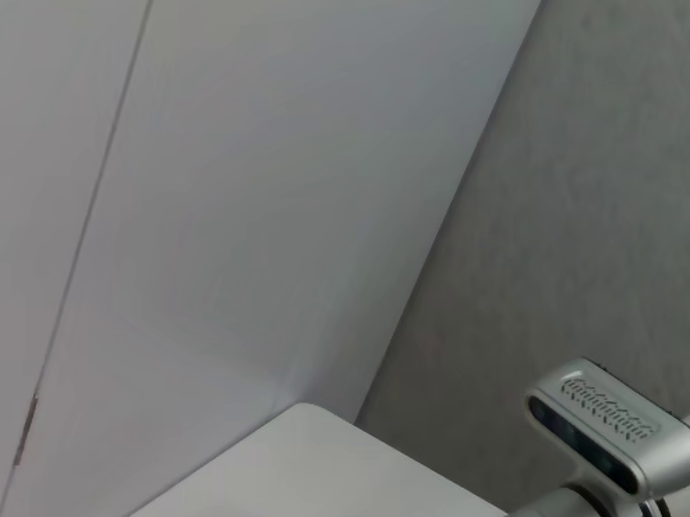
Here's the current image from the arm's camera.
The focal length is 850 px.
What is the depth value of pixel [162, 117] (centimeters)? A rough figure will do.
Answer: 45cm.
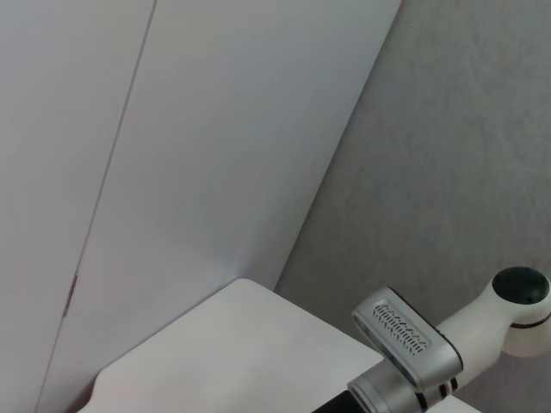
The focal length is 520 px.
What is the depth value of pixel [63, 340] (centimeters)? A rough figure will do.
Answer: 48cm.
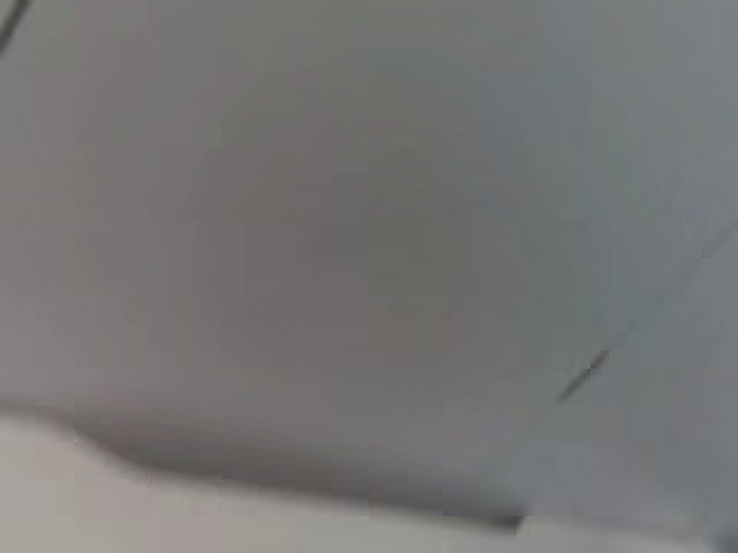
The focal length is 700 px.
What is the depth value of pixel [596, 267] (centimeters)? A rough figure will do.
Answer: 41cm.
